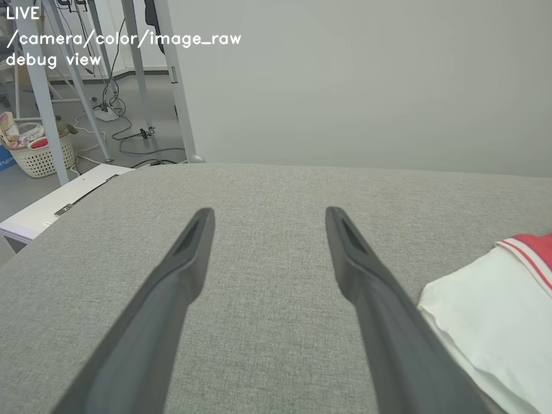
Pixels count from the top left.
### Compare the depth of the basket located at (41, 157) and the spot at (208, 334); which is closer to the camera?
The spot at (208, 334)

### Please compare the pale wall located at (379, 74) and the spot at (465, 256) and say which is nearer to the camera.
The spot at (465, 256)

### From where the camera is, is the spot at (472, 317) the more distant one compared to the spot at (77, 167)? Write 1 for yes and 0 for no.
0

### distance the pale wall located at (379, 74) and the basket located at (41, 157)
131.7 centimetres

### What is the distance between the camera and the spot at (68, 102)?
211.4 centimetres

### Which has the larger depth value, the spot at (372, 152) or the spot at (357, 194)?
The spot at (372, 152)

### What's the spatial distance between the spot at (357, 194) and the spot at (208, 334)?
22.3 centimetres

